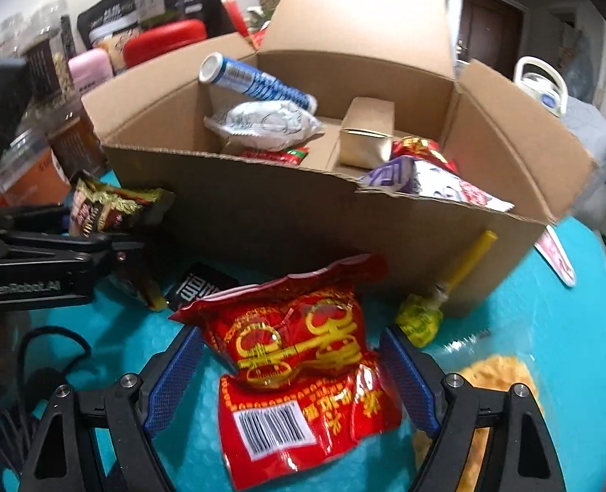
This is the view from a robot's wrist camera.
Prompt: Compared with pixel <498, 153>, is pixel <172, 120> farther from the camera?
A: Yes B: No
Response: A

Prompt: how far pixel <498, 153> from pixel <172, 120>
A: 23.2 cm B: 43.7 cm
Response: A

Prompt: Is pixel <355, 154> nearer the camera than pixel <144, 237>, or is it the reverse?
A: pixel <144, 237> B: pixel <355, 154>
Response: A

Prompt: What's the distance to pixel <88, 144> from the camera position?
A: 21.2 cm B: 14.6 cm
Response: A

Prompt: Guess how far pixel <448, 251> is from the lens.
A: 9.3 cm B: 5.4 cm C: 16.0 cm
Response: A

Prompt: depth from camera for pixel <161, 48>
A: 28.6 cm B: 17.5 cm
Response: B

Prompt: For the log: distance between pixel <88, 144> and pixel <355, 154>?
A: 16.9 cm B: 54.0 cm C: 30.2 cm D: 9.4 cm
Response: C

